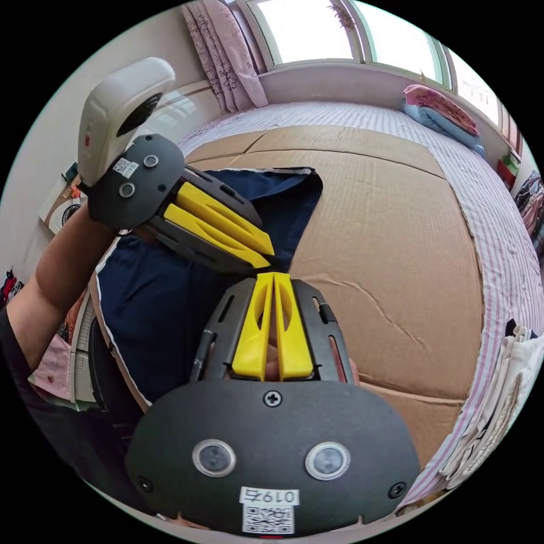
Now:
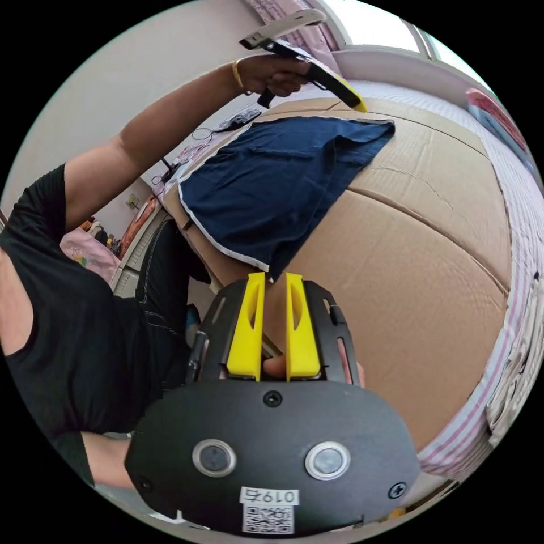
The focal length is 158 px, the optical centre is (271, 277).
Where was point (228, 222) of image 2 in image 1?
[142, 364]
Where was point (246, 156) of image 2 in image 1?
[147, 249]
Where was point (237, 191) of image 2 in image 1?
[142, 313]
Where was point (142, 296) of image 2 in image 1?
[100, 402]
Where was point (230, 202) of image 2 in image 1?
[138, 331]
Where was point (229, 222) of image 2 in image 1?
[143, 365]
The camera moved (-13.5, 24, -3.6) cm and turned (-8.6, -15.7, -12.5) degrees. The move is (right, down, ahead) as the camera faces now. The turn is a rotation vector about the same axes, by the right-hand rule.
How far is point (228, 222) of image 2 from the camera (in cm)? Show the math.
Same point in image 1: (142, 364)
Lens distortion: too large to triangulate
Depth: about 39.8 cm
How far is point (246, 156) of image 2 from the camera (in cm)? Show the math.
Same point in image 1: (147, 249)
Lens distortion: too large to triangulate
Depth: about 50.4 cm
